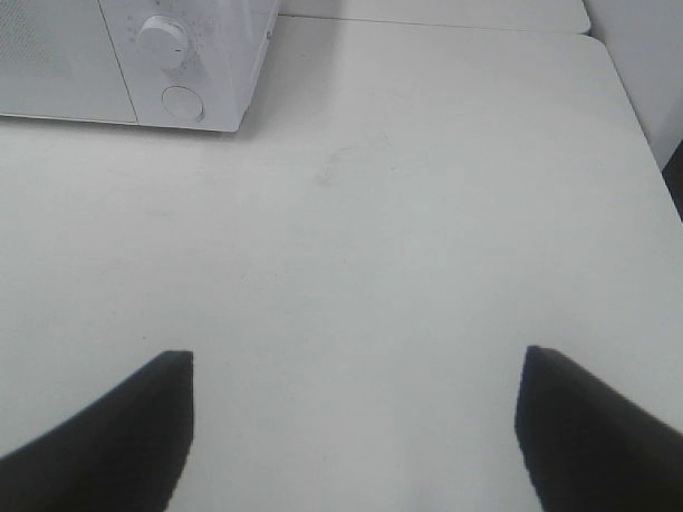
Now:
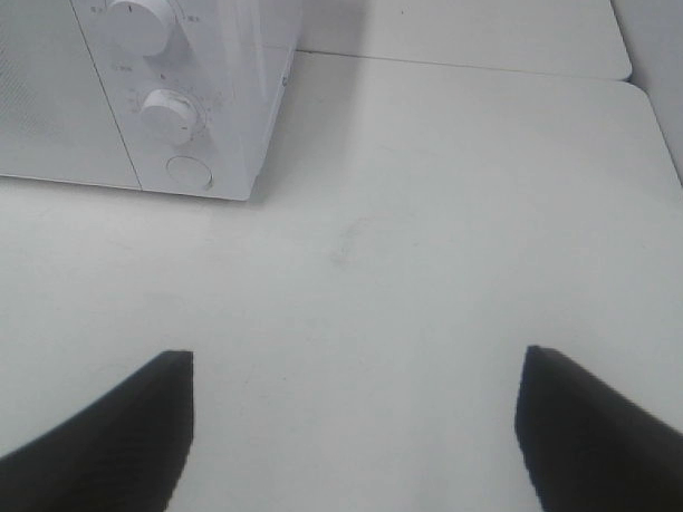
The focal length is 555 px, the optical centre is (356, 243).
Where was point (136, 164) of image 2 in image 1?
[134, 97]
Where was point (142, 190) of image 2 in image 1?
[139, 129]
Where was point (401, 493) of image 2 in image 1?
[383, 361]
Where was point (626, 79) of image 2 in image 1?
[586, 33]
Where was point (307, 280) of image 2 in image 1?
[294, 198]
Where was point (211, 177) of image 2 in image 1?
[202, 108]
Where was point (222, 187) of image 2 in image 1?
[213, 119]
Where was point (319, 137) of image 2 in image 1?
[303, 84]
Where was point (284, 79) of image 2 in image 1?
[268, 34]
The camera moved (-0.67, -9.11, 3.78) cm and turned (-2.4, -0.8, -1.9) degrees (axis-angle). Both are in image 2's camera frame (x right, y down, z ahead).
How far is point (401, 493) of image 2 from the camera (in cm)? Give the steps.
In image 1: (383, 361)
Lens distortion: small
Corrected for the turn = (383, 361) rotated by (2.4, 0.8, 1.9) degrees = (387, 338)
Disparity in y = 338 - 493 = -155 px
Pixels from centre = 338 - 243 = 95 px
Depth = (focal length · move down - pixels from centre · move ahead) / disparity = (555 · (-9.11) - 95 · 3.78) / (-155) = (-5056.05 - 359.1) / (-155) = -5415.15 / (-155) = 34.9 cm
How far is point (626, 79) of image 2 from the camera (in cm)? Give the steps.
In image 1: (586, 33)
Lens distortion: small
Corrected for the turn = (586, 33) rotated by (2.4, 0.8, 1.9) degrees = (606, 13)
Disparity in y = 13 - 79 = -66 px
Pixels from centre = 13 - 243 = -230 px
Depth = (focal length · move down - pixels from centre · move ahead) / disparity = (555 · (-9.11) - (-230) · 3.78) / (-66) = (-5056.05 - (-869.4)) / (-66) = -4186.65 / (-66) = 63.4 cm
